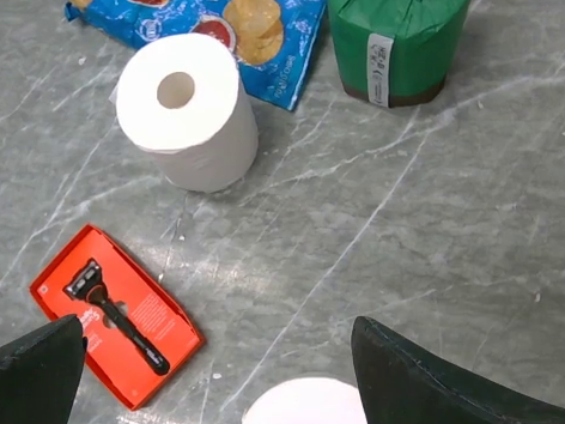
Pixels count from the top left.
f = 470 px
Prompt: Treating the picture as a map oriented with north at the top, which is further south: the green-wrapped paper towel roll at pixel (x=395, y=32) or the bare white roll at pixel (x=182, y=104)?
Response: the bare white roll

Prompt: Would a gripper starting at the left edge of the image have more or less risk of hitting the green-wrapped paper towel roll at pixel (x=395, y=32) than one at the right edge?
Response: less

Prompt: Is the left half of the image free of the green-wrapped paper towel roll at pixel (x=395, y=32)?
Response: yes

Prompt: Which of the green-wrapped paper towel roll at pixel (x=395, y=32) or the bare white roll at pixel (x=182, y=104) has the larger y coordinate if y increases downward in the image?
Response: the bare white roll

